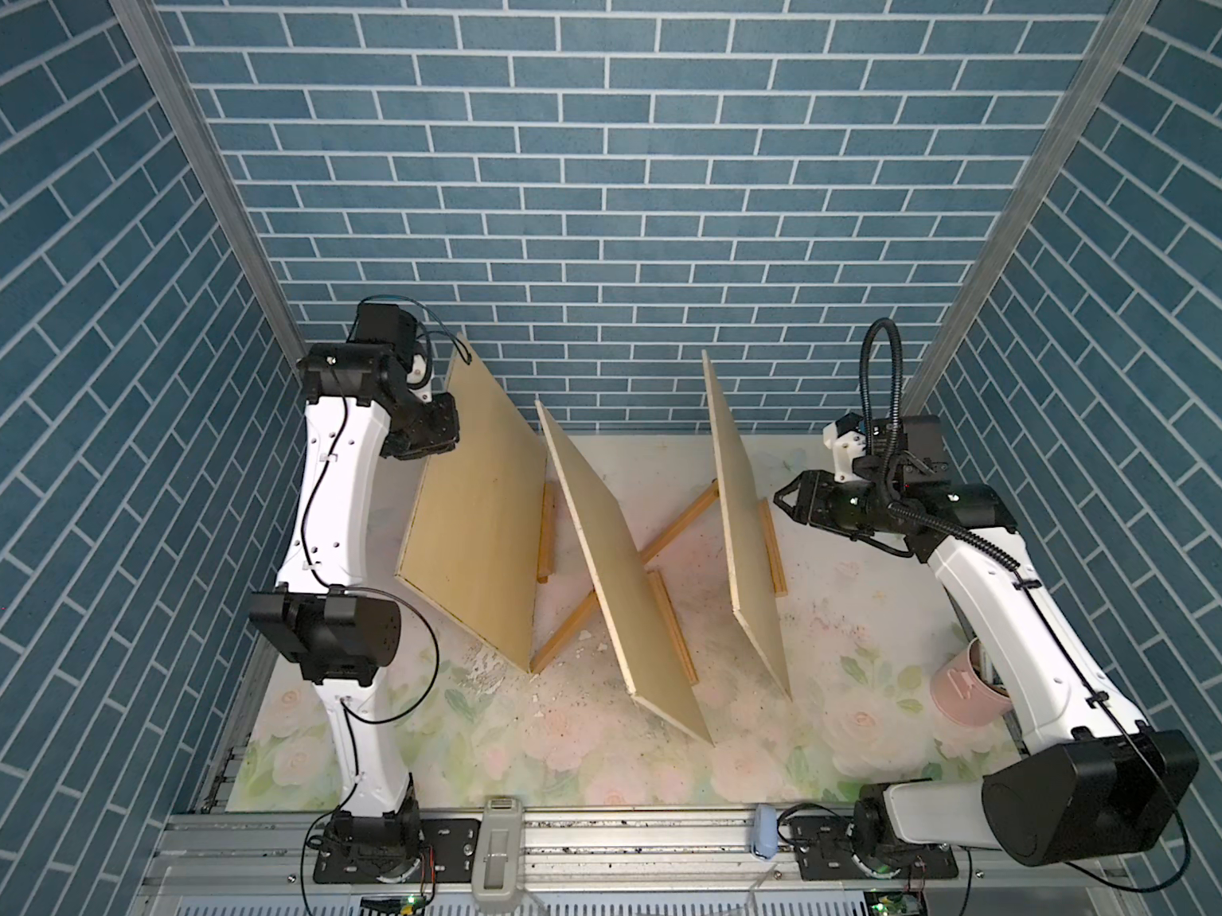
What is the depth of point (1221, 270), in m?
0.62
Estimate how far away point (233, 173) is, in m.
0.86
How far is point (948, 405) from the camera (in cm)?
110.2
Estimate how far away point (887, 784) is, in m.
0.66
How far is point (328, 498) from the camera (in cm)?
51.6
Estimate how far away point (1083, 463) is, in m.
0.80
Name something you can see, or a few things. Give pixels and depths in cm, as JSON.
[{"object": "left wooden easel", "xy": [546, 559], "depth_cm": 96.7}, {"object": "middle wooden easel", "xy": [549, 562], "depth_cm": 96.3}]
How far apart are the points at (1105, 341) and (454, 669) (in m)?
1.02
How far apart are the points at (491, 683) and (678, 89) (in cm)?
88.0
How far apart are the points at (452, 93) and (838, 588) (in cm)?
95.6
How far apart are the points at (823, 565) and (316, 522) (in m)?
0.84
